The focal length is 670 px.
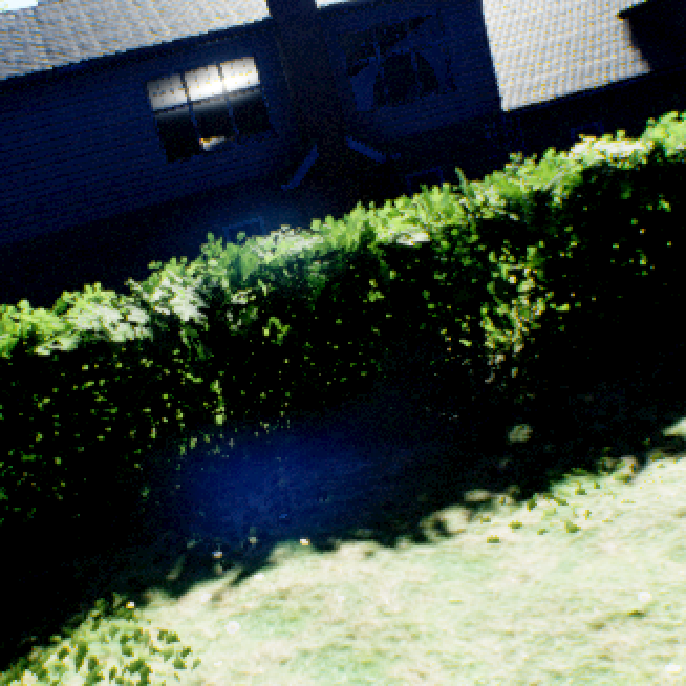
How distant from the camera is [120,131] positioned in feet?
50.2

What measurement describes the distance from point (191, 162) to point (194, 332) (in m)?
10.6

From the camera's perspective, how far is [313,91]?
16.2 meters

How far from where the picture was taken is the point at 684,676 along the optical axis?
3692 millimetres

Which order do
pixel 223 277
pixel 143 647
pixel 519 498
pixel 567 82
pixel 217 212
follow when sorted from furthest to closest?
pixel 567 82
pixel 217 212
pixel 223 277
pixel 519 498
pixel 143 647

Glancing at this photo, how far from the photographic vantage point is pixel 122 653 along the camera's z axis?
453 centimetres

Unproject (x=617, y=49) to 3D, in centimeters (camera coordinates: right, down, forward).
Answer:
(772, -847, 2051)

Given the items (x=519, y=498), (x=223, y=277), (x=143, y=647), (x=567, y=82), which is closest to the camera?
(x=143, y=647)

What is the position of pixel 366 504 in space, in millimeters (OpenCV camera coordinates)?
(168, 1489, 6261)

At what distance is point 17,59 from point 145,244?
5.07 metres

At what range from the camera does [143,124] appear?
1547 centimetres

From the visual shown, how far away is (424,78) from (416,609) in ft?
85.0

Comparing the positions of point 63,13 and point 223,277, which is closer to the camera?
point 223,277

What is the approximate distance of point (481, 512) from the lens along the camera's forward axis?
590 cm

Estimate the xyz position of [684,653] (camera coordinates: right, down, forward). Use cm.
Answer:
(180, 167, 384)

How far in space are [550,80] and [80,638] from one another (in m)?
18.9

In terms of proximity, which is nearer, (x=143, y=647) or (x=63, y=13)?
(x=143, y=647)

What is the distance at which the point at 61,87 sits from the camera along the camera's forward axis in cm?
1476

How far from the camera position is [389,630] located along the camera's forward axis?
433cm

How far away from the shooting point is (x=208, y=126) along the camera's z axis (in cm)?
2735

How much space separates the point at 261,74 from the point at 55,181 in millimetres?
5579

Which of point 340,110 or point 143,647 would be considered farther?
point 340,110

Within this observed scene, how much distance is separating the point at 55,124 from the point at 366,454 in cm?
1198
